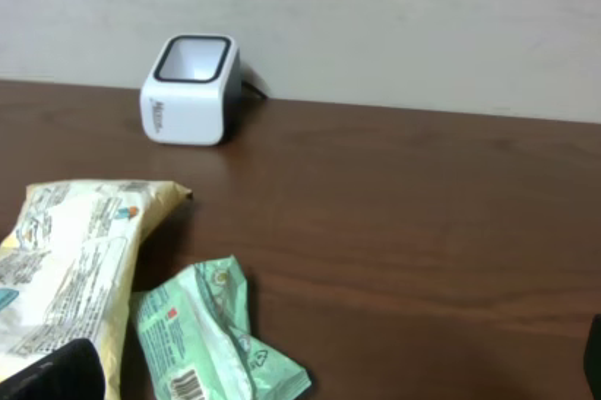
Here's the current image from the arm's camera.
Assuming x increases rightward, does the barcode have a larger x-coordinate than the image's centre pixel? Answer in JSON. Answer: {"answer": "no"}
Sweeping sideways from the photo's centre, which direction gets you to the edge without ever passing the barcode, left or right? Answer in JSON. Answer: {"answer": "right"}
